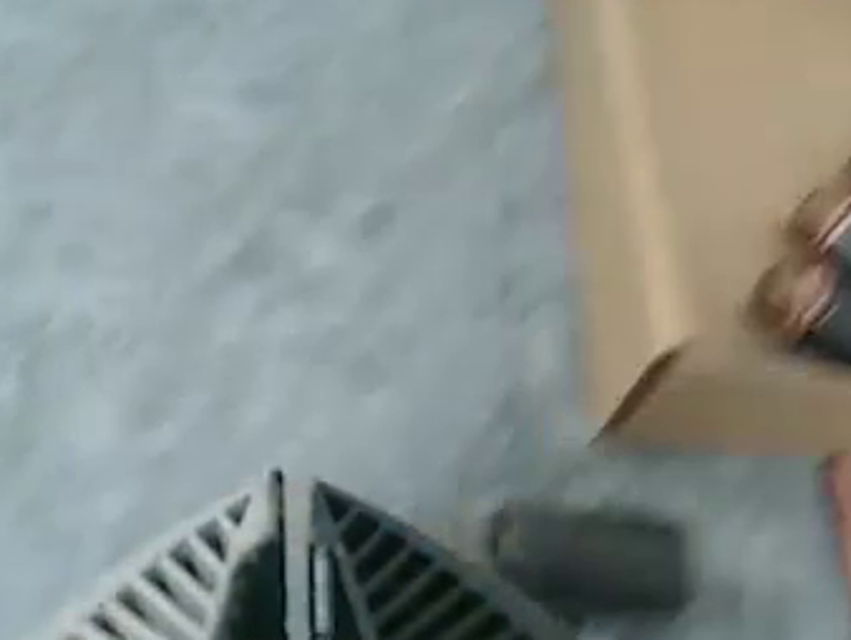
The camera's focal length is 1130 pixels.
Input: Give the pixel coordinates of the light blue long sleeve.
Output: can't see any light blue long sleeve
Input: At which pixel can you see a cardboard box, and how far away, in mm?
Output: (x=608, y=119), 199 mm
